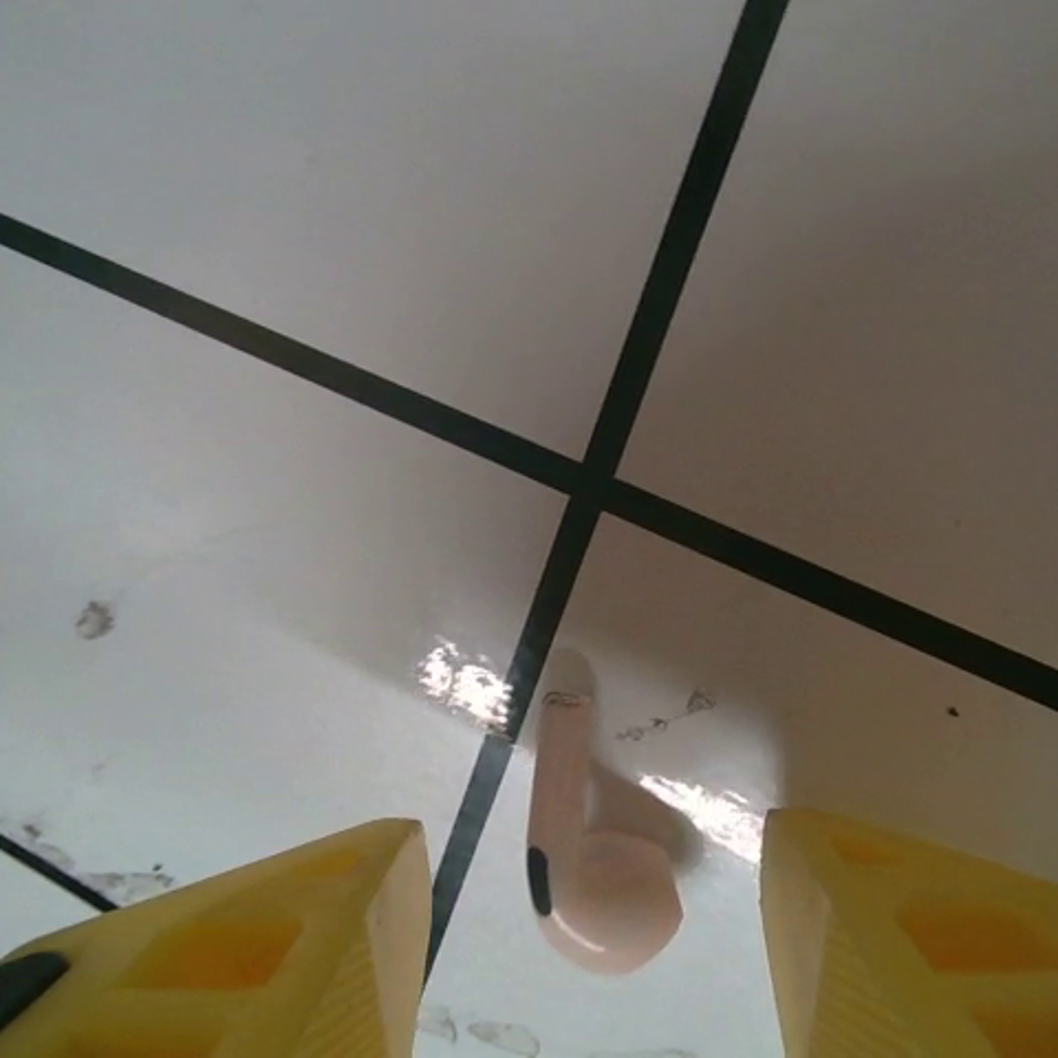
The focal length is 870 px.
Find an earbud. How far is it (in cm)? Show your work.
Location: (605, 898)
Endpoints: (536, 752), (641, 966)
Apparent size = sqrt((641 - 536)**2 + (966 - 752)**2) = 238 px
True size ~ 2.7 cm
Distance = focal length * true size / apparent size = 870 * 2.7 / 238 = 9.9 cm
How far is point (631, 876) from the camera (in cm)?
10.3
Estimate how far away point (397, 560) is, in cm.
10.7
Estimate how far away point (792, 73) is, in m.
0.079
